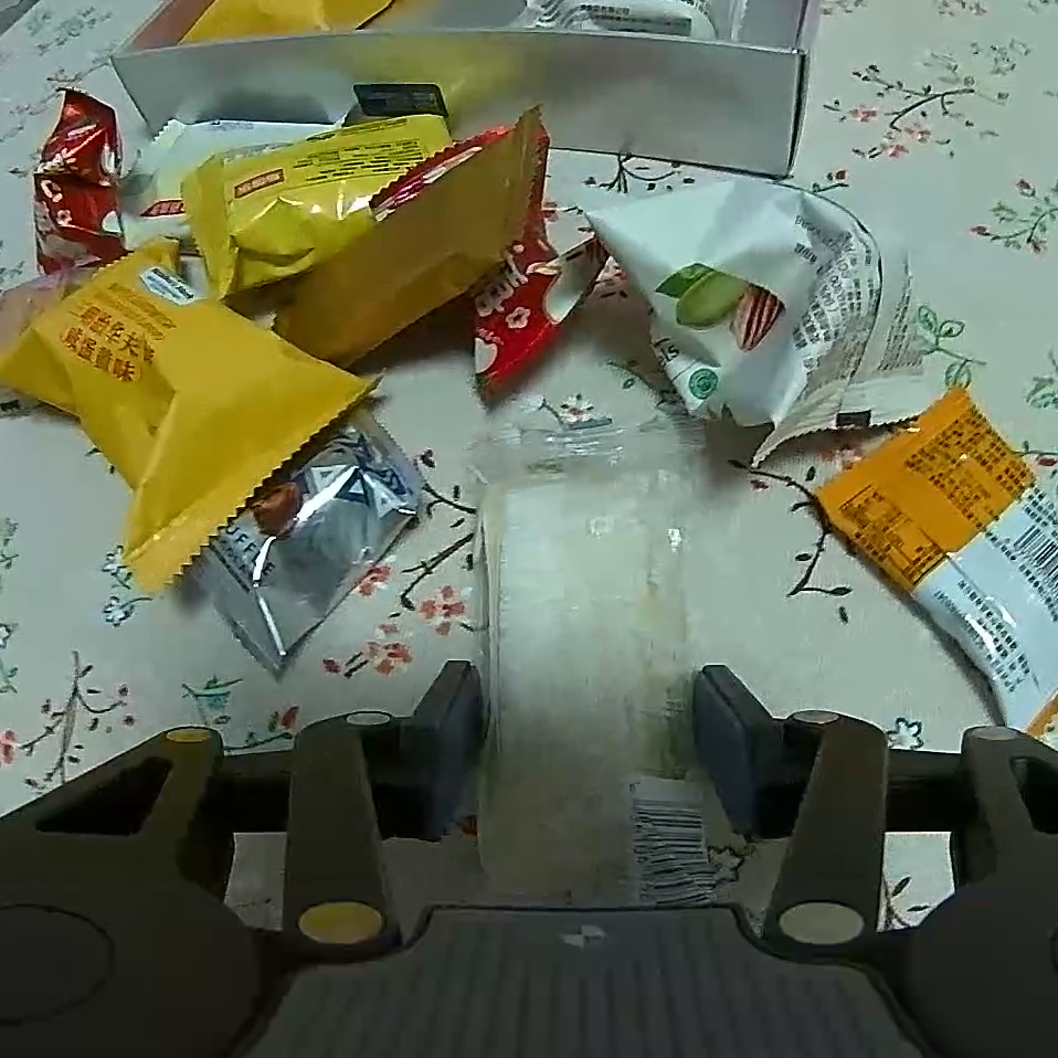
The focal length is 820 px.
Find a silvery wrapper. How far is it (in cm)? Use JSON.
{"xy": [335, 506], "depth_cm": 17.3}
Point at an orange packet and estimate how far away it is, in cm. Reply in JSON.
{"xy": [942, 506], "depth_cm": 17.2}
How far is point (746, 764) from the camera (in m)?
0.10
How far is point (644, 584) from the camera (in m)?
0.15
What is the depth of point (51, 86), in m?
0.33
